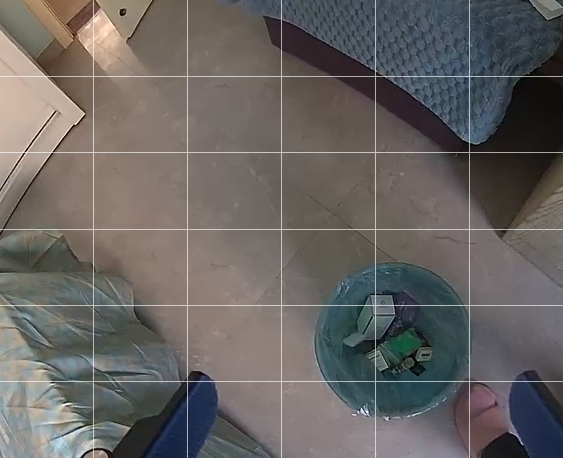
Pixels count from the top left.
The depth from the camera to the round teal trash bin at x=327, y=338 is 573 mm.
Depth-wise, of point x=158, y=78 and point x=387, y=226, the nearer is point x=387, y=226.
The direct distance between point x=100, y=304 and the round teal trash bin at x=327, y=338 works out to 521 mm.
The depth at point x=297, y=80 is 1075 mm.
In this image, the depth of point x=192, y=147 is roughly 1081 mm.
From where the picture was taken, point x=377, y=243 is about 867 mm away.
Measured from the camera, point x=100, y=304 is 787 mm away.
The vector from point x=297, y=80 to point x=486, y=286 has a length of 757 mm.
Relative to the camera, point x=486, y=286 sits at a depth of 779 mm.
